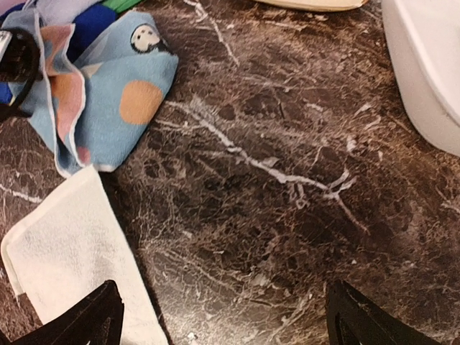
If only the left half of the picture were blacked out, would the white towel seen at (69, 247) be mostly blacked out too?
Answer: yes
Turning the picture 90 degrees anticlockwise into portrait, which half would hold the white towel seen at (69, 247), the top or bottom?
Answer: bottom
